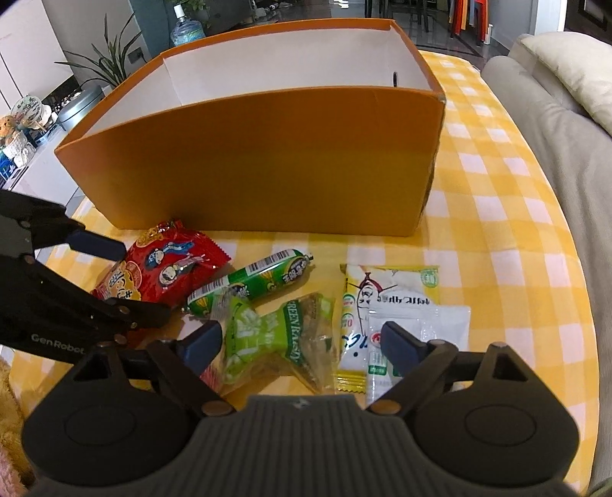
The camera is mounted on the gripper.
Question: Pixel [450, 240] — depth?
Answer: 19.8 centimeters.

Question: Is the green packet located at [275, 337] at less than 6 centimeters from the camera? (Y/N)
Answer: N.

